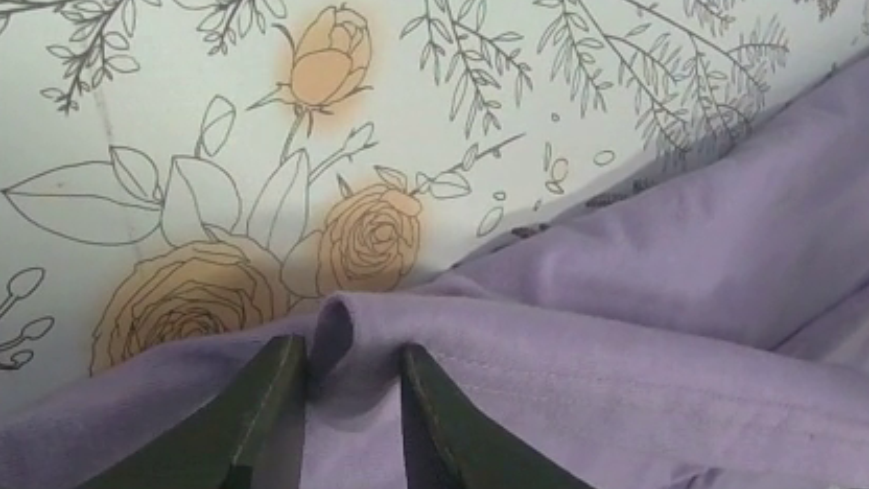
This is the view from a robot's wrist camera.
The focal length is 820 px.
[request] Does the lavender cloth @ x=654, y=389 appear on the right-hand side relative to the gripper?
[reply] Yes.
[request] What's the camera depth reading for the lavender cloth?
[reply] 7.2 inches.
